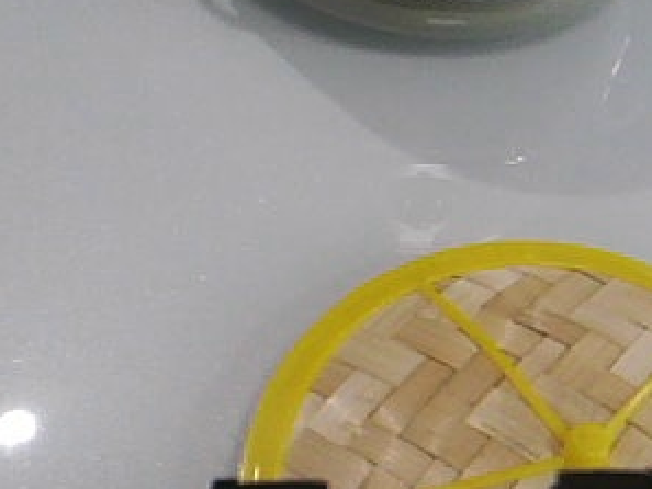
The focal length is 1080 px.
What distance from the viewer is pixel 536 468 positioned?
341mm

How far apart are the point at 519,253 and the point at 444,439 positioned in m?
0.101

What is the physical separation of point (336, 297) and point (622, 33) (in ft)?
0.746

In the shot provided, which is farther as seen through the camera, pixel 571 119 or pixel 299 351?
pixel 571 119

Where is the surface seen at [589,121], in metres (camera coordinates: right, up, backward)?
(0.124, 0.058, -0.500)

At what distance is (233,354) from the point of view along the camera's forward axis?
407 mm

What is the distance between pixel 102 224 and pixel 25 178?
0.041 meters

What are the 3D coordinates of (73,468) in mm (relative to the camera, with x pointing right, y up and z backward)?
(-84, -75, -374)

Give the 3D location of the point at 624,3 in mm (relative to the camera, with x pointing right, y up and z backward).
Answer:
(157, 127, -559)

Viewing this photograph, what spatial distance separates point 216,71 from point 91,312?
0.143 m

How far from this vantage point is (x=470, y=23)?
489 mm

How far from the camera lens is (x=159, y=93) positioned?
49.4 cm

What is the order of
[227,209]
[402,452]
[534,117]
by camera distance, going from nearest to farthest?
[402,452] → [227,209] → [534,117]

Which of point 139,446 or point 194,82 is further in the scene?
point 194,82

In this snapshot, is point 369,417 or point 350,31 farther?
point 350,31

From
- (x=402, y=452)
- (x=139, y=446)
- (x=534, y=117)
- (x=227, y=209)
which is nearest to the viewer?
(x=402, y=452)

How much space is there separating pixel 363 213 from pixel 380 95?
74 mm

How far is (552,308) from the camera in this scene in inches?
15.59

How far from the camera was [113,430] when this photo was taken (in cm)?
38.3

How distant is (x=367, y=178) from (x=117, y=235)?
0.352 ft

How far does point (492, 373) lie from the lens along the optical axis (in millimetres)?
369

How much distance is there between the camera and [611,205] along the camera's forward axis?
0.466m

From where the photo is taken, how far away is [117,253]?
17.09 inches
